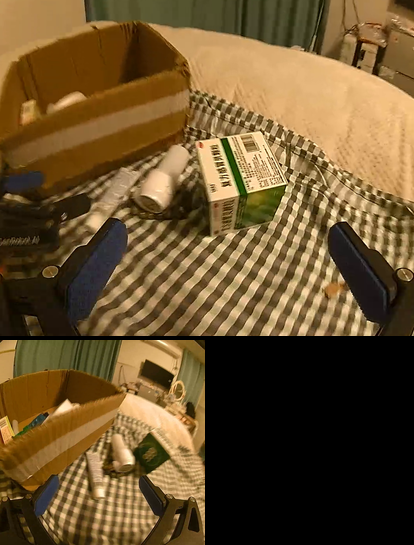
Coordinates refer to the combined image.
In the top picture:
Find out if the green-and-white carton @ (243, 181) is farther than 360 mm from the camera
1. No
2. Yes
1. No
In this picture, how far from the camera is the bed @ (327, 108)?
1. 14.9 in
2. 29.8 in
1. 14.9 in
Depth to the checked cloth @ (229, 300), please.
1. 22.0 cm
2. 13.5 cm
1. 22.0 cm
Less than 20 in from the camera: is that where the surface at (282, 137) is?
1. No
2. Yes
2. Yes
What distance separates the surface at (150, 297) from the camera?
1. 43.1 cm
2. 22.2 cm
2. 22.2 cm
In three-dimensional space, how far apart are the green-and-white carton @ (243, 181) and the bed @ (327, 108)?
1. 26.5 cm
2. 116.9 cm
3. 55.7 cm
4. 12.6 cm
1. 26.5 cm
